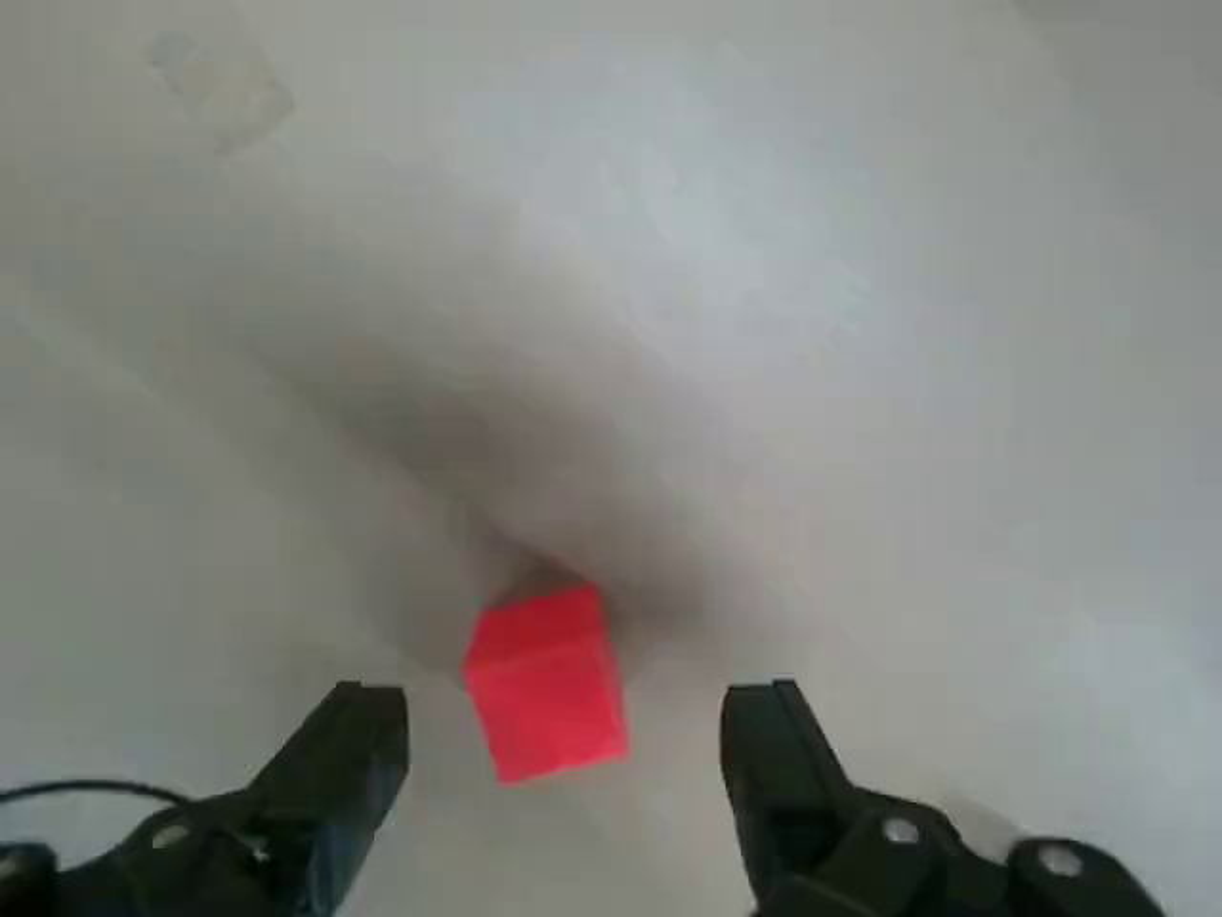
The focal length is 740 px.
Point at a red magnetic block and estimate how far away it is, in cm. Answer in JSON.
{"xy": [541, 673], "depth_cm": 18.2}
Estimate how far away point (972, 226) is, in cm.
19.5
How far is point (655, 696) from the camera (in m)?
0.222
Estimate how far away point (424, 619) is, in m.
0.213
